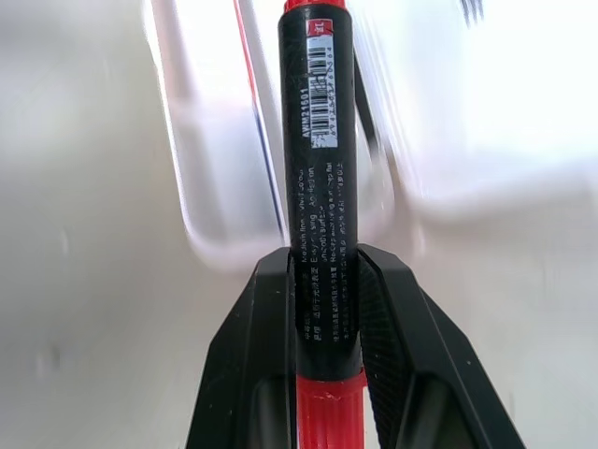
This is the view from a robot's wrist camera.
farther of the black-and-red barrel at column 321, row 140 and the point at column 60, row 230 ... point at column 60, row 230
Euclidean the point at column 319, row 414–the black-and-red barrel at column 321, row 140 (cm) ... 7
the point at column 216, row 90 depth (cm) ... 16
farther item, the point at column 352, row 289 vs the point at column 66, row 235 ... point at column 66, row 235
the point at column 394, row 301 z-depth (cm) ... 7
